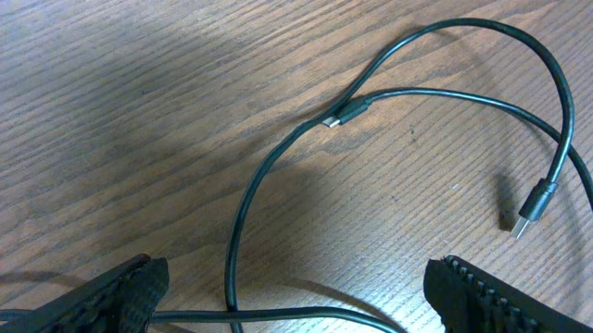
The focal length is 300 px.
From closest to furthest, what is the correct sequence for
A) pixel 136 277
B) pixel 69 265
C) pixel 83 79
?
pixel 136 277, pixel 69 265, pixel 83 79

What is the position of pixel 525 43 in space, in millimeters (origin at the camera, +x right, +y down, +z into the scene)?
(130, -71, 171)

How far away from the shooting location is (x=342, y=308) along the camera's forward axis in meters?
0.156

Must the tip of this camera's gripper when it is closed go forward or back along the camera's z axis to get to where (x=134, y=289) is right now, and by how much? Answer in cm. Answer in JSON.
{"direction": "back", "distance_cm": 1.7}

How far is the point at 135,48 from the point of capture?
186 mm

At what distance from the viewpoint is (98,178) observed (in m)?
0.164

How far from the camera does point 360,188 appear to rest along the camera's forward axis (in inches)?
6.86

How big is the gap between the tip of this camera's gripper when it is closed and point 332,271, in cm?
7.2

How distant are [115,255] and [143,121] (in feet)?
0.247

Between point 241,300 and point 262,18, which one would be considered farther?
point 262,18

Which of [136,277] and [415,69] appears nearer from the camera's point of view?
[136,277]

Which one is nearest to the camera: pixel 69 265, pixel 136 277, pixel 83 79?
pixel 136 277

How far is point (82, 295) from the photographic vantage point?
67 mm

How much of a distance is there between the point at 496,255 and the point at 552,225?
42mm

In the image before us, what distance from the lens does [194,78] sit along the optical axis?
0.184 m

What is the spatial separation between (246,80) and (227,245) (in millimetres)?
99

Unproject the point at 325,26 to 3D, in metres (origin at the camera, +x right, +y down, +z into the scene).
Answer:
(0.018, -0.095, 0.202)

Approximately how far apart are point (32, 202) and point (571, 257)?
30.2 centimetres

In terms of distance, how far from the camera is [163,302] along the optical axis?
15.0cm

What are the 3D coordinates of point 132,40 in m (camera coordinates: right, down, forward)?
(-0.105, -0.080, 0.188)

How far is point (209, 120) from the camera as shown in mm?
178

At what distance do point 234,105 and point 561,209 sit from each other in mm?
208

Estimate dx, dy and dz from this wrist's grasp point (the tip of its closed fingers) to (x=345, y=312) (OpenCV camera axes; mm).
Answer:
(25, 41, 58)

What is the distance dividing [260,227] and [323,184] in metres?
0.043

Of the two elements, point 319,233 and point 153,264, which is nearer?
point 153,264

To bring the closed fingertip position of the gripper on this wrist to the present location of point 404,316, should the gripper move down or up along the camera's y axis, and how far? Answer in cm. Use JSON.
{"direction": "down", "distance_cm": 4.5}

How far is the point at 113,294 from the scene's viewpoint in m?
0.072
